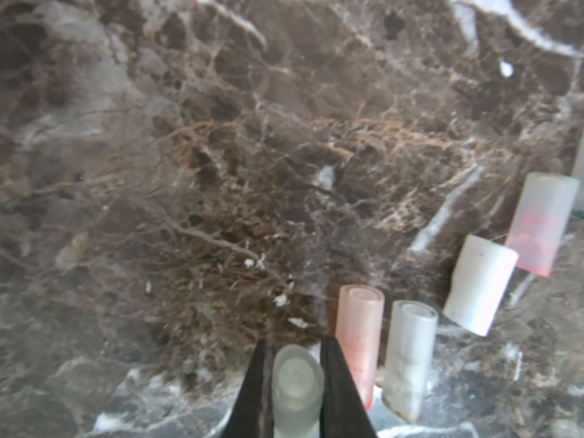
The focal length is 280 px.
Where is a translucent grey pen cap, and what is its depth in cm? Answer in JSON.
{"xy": [413, 317], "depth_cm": 9.8}
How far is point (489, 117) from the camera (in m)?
0.109
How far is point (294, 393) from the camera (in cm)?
6.9
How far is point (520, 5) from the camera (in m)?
0.107
